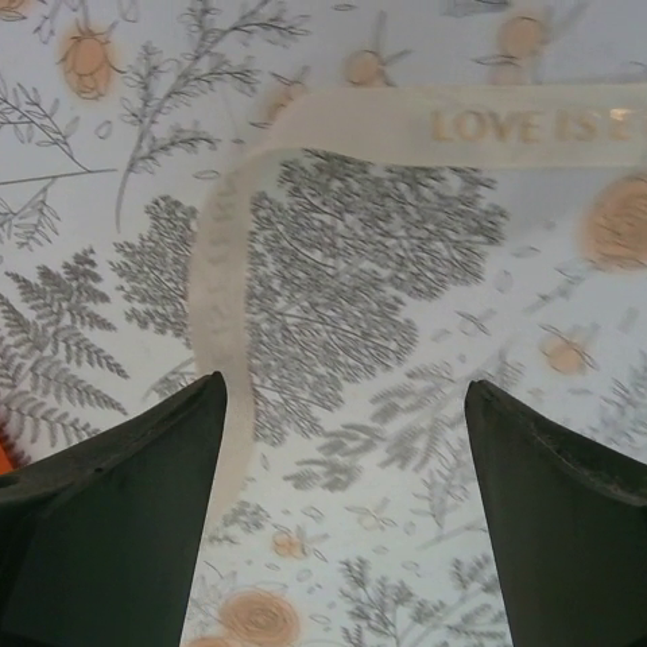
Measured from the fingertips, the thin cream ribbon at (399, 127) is 86 mm away.
